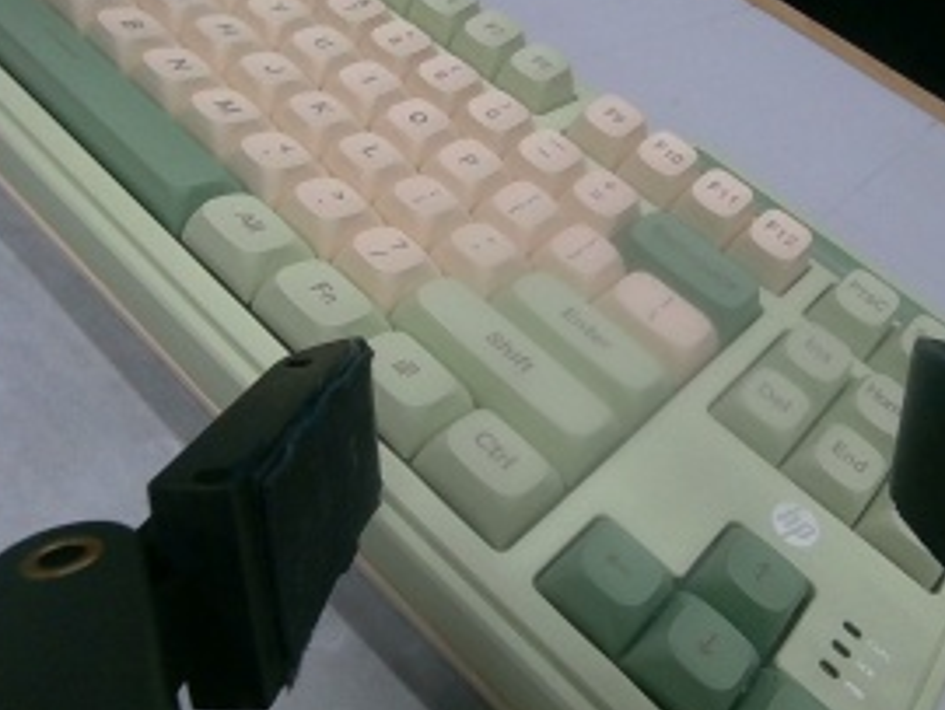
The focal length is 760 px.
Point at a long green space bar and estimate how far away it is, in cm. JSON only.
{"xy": [159, 162], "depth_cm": 15.8}
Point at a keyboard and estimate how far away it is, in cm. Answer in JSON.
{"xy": [323, 162], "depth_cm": 17.9}
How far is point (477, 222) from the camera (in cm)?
18.3
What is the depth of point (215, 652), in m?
0.07
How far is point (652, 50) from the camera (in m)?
0.34
